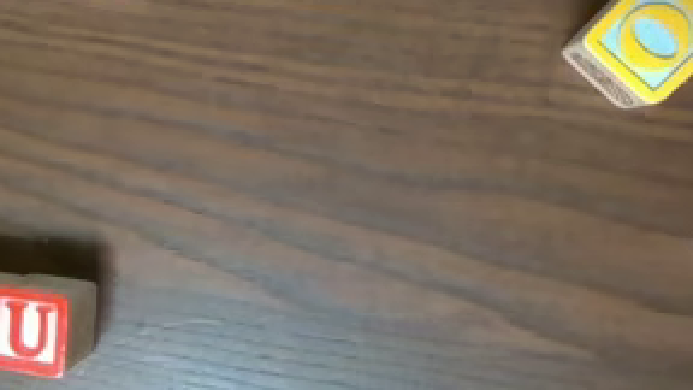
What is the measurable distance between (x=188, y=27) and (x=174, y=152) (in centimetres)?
4.7

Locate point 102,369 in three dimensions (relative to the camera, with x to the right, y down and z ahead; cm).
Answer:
(-9.6, 6.9, 29.6)

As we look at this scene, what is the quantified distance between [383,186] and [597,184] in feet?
0.23

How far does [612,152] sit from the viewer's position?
11.13 inches

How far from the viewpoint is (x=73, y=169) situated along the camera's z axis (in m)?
0.29

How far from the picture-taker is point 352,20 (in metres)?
0.28

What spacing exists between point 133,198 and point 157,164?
0.64 inches

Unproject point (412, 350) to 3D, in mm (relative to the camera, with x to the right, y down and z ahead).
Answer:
(22, 56, 290)

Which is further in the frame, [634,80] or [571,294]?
[571,294]

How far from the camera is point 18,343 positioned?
10.49 inches

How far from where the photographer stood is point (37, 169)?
0.29 m

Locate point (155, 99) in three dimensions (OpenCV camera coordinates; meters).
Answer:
(-0.072, -0.036, 0.289)

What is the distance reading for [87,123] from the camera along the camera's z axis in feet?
0.95

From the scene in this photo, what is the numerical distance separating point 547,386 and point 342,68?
13.2 cm

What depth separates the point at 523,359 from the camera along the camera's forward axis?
0.29 metres

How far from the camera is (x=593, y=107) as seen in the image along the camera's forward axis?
0.926 ft

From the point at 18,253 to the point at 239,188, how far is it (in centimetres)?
9.5

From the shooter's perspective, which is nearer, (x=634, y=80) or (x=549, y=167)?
(x=634, y=80)

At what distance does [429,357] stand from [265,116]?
0.344ft

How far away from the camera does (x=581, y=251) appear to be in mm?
285
